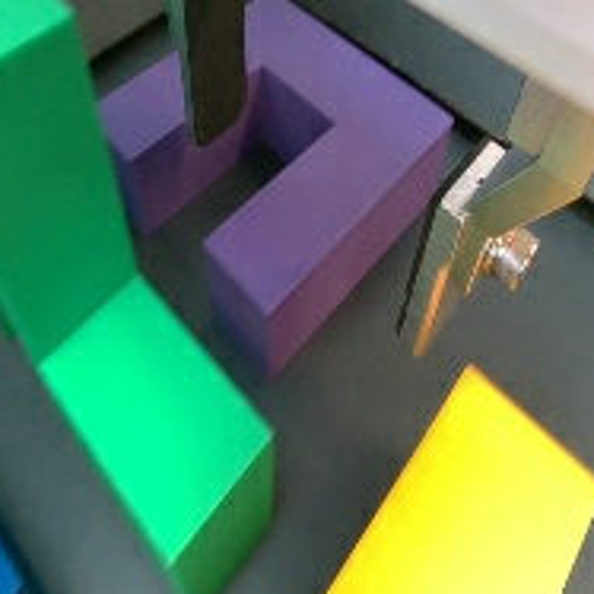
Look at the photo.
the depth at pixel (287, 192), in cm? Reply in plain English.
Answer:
The estimated depth of pixel (287, 192) from the camera is 16.9 cm.
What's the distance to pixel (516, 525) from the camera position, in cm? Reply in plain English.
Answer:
Seen from the camera, pixel (516, 525) lies at a depth of 11.3 cm.
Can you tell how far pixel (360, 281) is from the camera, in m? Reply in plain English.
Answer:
Seen from the camera, pixel (360, 281) lies at a depth of 0.191 m.
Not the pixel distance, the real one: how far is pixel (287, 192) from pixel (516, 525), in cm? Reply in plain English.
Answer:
The direct distance between pixel (287, 192) and pixel (516, 525) works out to 10.1 cm.
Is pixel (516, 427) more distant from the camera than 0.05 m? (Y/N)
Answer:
Y
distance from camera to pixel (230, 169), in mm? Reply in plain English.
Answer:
The z-distance from the camera to pixel (230, 169) is 216 mm.
